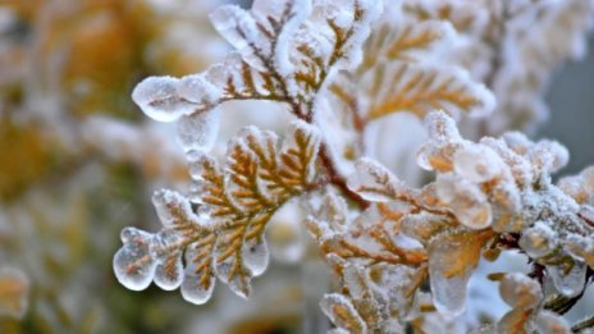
Work out how far the flat cedar frond near [222, 216] is from the camera's viewpoint.
A: 0.176 m B: 0.299 m C: 0.507 m
Answer: B
How much distance lies between the frost-covered leaf near [420, 91] and the flat cedar frond near [222, 216], point to point?
A: 0.083 m B: 0.052 m
Answer: A
From the camera's viewpoint, is the surface at [537, 209] closer in than the surface at [429, 88]?
A: Yes B: No
Answer: A
Estimate the camera's range to the brown branch near [338, 177].
A: 0.815 m B: 0.510 m C: 0.319 m
Answer: C
